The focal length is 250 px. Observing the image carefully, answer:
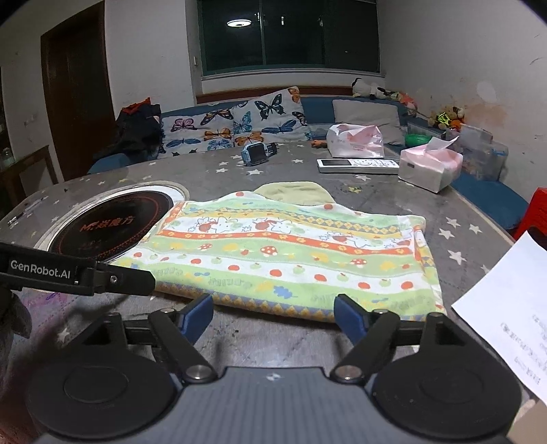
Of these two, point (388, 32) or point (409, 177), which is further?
point (388, 32)

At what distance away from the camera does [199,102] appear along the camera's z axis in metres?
2.06

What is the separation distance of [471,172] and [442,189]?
1321mm

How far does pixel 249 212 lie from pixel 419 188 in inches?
11.82

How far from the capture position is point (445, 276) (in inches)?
8.27

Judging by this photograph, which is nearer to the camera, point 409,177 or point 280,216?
point 280,216

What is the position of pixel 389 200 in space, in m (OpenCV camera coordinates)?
(0.172, -0.052, 0.346)

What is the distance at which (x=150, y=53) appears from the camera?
159.1 cm

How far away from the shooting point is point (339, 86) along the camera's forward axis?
2136mm

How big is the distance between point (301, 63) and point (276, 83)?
0.47 metres

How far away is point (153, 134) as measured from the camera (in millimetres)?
1680

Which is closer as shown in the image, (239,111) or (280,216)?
(280,216)

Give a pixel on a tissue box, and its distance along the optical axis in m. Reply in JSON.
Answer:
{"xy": [430, 167], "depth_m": 0.352}

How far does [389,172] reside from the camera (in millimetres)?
431

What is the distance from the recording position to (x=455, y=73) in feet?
4.31

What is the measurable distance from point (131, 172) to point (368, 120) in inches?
74.95

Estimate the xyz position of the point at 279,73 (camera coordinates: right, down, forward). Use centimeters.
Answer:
(6.2, -168.5, 226.4)

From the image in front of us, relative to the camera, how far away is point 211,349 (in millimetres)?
171
